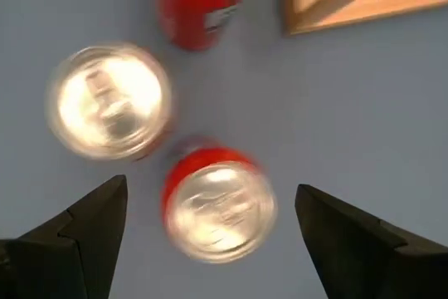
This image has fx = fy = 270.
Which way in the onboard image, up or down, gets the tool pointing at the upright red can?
down
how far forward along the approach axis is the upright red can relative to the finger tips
2.9 cm
